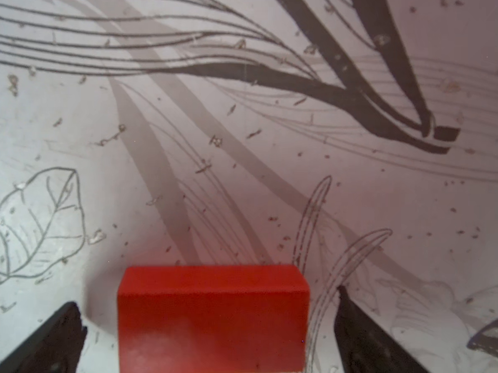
- How far is the fingertip position from the red block? In millimeters, please. Format: JSON
- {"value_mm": 7}
